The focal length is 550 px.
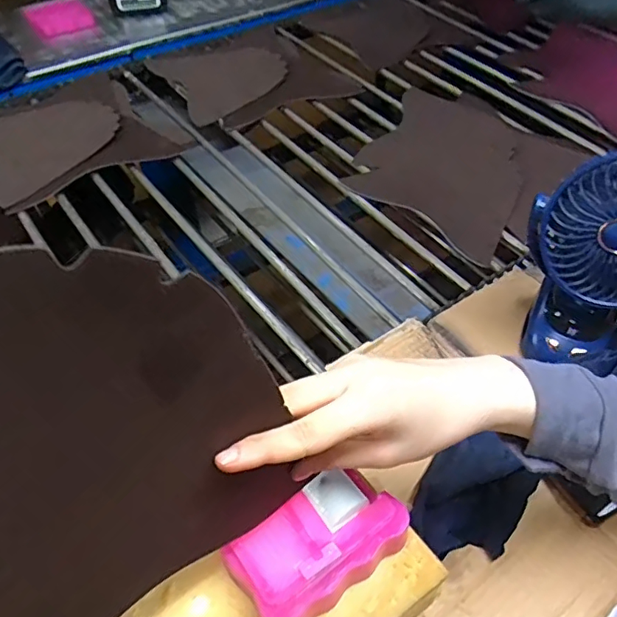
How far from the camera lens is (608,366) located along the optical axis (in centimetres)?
49.4

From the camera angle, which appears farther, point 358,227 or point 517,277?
point 358,227

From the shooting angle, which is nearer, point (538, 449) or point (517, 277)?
point (538, 449)

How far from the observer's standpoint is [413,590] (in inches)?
13.61

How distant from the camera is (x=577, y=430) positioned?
312mm

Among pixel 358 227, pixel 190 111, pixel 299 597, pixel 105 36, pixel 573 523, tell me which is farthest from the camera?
pixel 105 36

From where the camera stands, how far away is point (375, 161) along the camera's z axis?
2.768ft

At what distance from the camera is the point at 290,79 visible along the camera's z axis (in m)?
1.033

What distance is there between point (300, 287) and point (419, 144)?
1.106ft

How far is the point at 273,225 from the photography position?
842 millimetres

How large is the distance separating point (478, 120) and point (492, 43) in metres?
0.333

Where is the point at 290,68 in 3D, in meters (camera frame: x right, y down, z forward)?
(-0.032, -0.451, 1.053)

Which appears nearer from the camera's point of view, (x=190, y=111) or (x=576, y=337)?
(x=576, y=337)

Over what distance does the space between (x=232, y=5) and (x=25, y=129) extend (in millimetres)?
555

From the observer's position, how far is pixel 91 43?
3.625ft

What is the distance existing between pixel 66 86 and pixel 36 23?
21.0cm

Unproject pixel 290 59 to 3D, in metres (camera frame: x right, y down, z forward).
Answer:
(-0.032, -0.479, 1.079)

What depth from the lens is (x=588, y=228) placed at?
46.5cm

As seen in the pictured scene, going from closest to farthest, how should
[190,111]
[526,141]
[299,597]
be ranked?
[299,597] < [526,141] < [190,111]

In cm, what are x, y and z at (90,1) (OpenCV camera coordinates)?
(-45.8, -64.9, 122.9)

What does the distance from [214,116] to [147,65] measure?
0.742 feet

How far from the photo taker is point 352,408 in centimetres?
27.9

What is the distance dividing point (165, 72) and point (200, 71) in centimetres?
6.4
